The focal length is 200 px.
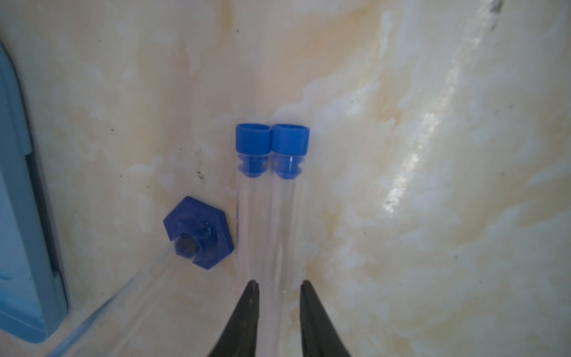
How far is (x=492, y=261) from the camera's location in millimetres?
88

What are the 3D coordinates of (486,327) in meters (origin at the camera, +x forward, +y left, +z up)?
(0.099, -0.104, -0.070)

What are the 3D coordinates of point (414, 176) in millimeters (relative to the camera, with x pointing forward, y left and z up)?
(85, -58, 0)

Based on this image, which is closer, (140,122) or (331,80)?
(331,80)

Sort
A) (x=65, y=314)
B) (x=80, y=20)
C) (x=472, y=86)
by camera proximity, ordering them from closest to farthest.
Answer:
(x=472, y=86) → (x=80, y=20) → (x=65, y=314)

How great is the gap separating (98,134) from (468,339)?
225 mm

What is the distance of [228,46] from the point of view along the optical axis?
84mm

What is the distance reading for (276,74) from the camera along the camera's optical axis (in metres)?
0.084

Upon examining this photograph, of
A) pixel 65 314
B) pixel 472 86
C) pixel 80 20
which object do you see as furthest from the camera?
pixel 65 314

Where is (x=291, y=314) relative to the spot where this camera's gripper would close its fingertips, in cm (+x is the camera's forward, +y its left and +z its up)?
(3.0, -0.9, -2.9)

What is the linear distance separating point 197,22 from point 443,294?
0.164 meters

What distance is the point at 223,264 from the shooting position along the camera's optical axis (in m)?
0.123

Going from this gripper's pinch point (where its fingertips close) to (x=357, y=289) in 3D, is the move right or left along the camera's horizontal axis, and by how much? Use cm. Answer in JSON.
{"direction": "right", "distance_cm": 4.4}

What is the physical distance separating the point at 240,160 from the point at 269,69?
0.041 metres

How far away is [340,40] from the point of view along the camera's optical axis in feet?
0.247

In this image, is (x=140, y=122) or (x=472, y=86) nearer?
(x=472, y=86)

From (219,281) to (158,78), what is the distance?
11.3 centimetres

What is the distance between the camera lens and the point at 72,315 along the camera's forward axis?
0.181 metres

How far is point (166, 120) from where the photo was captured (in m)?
0.101

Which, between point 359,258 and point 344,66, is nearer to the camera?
point 344,66

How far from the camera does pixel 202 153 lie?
0.103 meters

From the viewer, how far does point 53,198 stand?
138mm

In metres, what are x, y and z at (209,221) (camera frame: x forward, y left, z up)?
(0.110, 0.038, -0.023)

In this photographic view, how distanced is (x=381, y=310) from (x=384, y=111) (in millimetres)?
98

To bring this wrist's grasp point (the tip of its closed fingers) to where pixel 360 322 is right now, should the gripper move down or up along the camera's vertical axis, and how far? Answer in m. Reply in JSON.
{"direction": "down", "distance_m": 0.027}

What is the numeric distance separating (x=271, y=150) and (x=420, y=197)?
0.222ft

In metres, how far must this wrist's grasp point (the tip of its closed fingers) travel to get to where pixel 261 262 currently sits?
0.024
